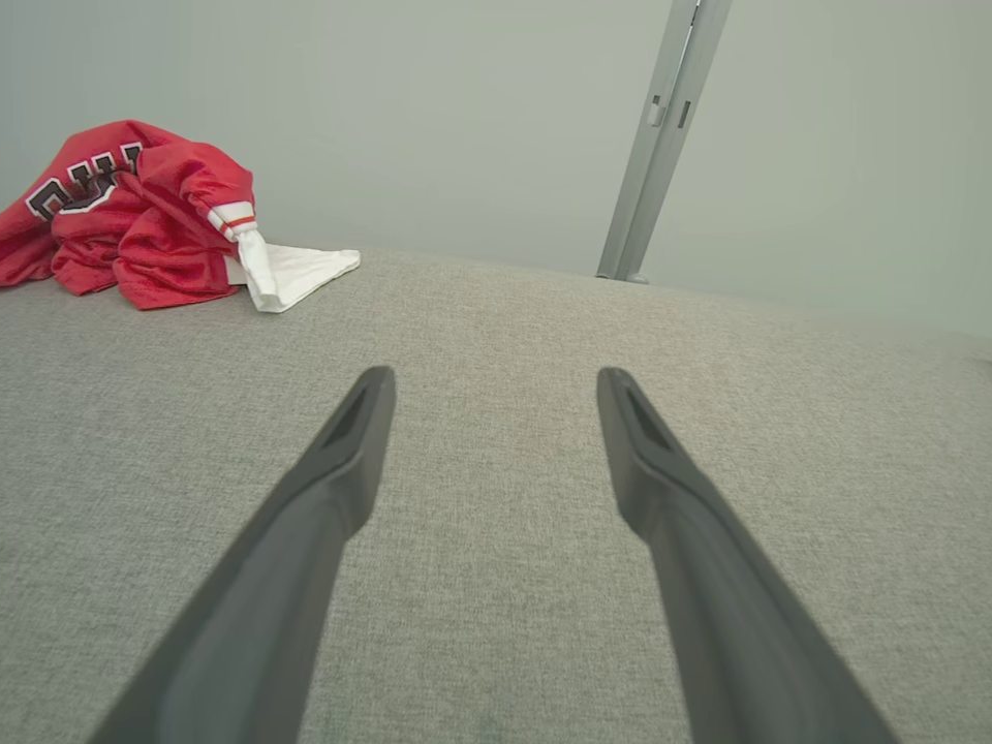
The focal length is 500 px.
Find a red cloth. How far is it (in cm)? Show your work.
Position in the image: (129, 218)
Edge pixels: (86, 292), (100, 126)
Apparent span = sqrt((100 - 86)**2 + (292 - 126)**2) = 167 px
True span ~ 10.8 cm
Distance from the camera = focal length * true span / apparent span = 500 * 10.8 / 167 = 32.3 cm
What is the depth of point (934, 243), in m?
0.79
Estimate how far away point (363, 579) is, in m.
0.19
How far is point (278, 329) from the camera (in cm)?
31.1
